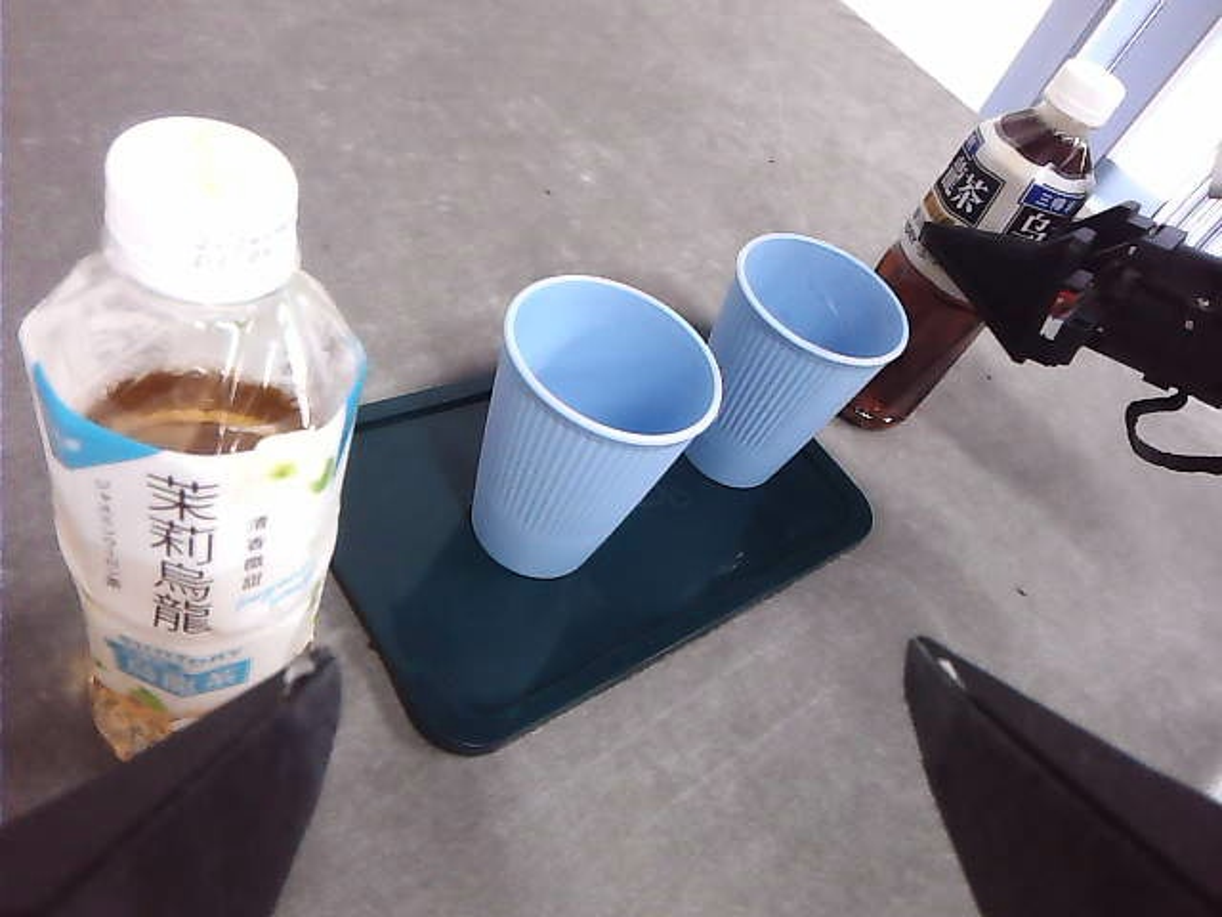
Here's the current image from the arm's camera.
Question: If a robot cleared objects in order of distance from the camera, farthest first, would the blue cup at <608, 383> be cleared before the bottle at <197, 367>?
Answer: yes

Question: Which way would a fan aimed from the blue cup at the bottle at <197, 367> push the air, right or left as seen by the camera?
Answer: left

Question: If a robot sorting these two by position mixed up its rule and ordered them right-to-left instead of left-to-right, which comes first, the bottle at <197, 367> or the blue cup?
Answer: the blue cup

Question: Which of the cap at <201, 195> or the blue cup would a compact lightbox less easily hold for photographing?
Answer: the blue cup

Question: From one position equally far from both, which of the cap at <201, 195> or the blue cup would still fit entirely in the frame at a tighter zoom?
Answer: the cap

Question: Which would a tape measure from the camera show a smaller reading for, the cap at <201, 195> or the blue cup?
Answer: the cap

